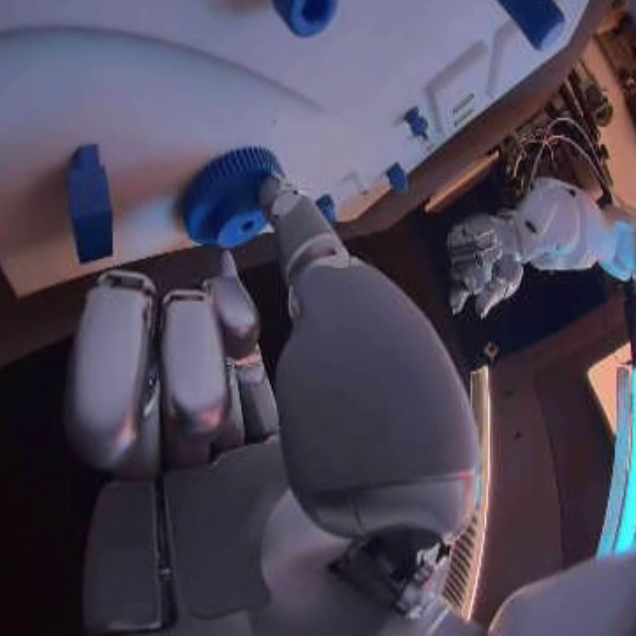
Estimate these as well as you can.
The blue gear @ (228, 198) lies at a distance from the spot at (478, 374) of about 297.5cm.
Weighing the spot at (363, 208) against the blue gear @ (228, 198) for camera distance, the nearer is the blue gear @ (228, 198).
In terms of distance to the camera, between the spot at (268, 97) and the spot at (478, 374) the larger belongs to the spot at (478, 374).
